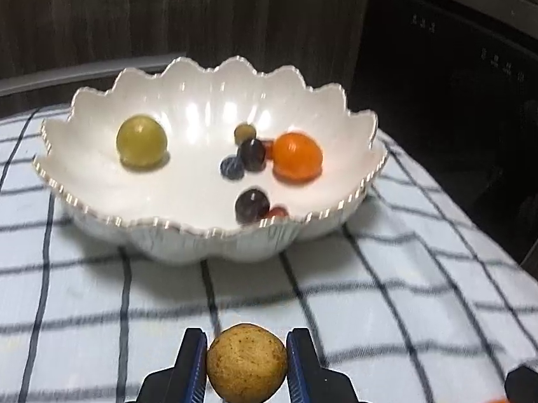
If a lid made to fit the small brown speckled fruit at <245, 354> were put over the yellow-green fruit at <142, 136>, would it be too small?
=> Yes
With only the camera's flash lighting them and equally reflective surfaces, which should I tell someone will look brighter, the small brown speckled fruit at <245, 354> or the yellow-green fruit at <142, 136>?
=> The small brown speckled fruit
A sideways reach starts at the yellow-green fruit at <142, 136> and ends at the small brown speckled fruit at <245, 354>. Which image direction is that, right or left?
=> Right
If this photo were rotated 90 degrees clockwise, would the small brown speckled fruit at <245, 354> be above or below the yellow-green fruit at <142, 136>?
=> Below
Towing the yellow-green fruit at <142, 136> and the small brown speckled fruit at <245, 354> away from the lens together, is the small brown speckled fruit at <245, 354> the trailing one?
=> Yes
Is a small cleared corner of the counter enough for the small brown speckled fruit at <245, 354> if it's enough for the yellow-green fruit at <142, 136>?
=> Yes
